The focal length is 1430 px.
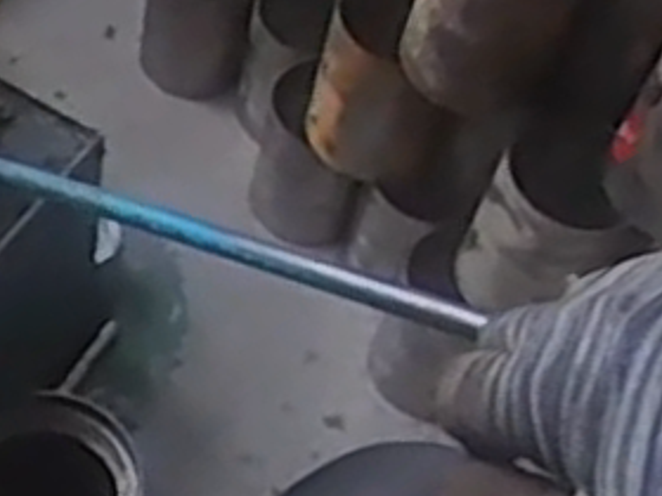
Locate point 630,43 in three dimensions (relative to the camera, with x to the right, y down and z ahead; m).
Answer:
(0.172, -0.119, 0.858)

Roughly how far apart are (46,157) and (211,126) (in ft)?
1.212

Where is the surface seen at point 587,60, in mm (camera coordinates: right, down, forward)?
(151, -113, 879)

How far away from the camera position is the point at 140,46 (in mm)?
1228

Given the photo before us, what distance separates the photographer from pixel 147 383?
3.539 ft

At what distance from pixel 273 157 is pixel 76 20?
0.267 m

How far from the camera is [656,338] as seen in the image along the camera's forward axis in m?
0.419

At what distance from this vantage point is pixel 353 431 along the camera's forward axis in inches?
42.69

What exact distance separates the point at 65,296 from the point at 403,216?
256mm

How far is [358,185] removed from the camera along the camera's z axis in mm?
1090

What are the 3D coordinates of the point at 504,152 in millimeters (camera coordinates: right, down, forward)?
(108, -61, 924)

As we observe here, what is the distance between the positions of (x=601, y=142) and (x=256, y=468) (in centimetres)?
34.0

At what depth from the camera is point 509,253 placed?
0.946m

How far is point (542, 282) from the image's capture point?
93.8 centimetres

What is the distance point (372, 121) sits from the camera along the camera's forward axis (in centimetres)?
99.1

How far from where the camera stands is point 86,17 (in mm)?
1254
